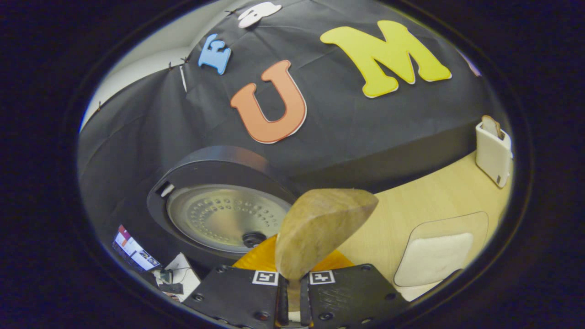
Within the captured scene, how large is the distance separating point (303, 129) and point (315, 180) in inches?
9.53

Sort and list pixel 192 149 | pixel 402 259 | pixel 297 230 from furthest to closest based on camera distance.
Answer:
pixel 192 149, pixel 402 259, pixel 297 230

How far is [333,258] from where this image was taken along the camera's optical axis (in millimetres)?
89

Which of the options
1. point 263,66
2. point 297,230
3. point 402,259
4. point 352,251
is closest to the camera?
point 297,230

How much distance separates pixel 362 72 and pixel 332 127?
23.4 cm

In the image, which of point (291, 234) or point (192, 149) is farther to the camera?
point (192, 149)

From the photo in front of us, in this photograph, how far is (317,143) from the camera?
1.643ft

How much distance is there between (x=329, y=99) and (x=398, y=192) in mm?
436

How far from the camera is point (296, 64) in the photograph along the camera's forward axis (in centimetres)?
35.9

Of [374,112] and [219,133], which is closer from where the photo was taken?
[374,112]

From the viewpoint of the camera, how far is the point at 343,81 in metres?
0.339

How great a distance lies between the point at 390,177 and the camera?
47.6 cm

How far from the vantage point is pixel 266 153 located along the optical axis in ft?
1.985

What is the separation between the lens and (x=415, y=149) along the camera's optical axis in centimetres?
35.7

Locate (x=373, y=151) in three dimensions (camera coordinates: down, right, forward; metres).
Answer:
(-0.099, 0.272, 0.433)

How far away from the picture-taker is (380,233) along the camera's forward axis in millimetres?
355

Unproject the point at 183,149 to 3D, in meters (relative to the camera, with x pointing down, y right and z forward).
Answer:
(-0.150, -0.486, 0.551)

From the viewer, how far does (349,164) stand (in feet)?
1.647

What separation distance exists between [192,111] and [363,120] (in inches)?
30.61

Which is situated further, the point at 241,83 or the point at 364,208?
the point at 241,83

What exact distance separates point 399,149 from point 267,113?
0.482 meters

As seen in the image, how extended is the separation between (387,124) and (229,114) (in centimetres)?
61.0

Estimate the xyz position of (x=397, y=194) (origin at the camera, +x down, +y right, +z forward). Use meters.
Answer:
(0.067, 0.390, 0.440)
